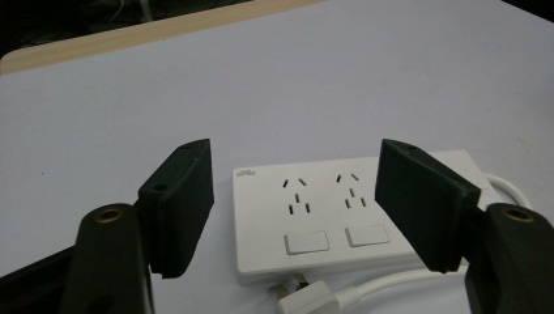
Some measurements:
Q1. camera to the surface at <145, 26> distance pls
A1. The range from the camera to the surface at <145, 26> is 44.2 cm.

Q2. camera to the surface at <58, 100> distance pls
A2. The range from the camera to the surface at <58, 100> is 31.8 cm.

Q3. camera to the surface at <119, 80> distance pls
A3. The range from the camera to the surface at <119, 80> is 34.2 cm.

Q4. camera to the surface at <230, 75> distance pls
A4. The range from the camera to the surface at <230, 75> is 35.5 cm.

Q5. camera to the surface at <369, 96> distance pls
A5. The range from the camera to the surface at <369, 96> is 33.5 cm.

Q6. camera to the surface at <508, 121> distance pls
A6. The range from the camera to the surface at <508, 121> is 32.0 cm.

